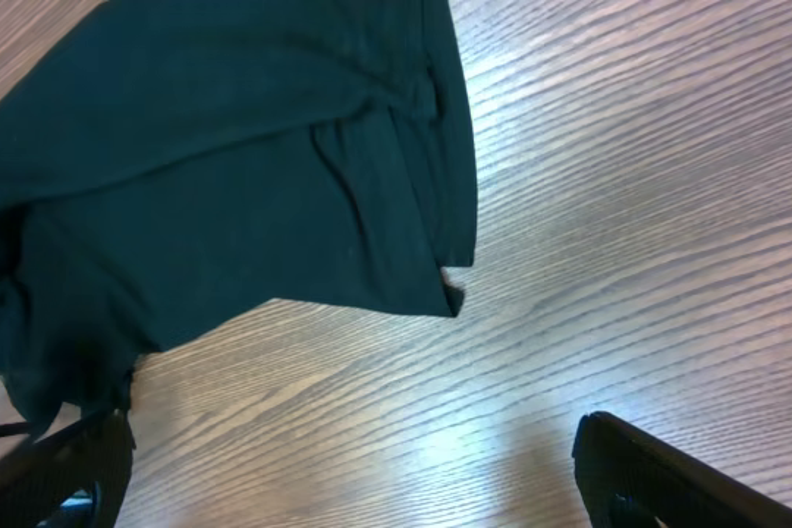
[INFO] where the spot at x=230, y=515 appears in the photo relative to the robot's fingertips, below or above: Below
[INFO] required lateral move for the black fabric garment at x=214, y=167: Left
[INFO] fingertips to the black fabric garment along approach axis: 309 millimetres
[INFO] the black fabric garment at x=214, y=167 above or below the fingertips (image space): Above
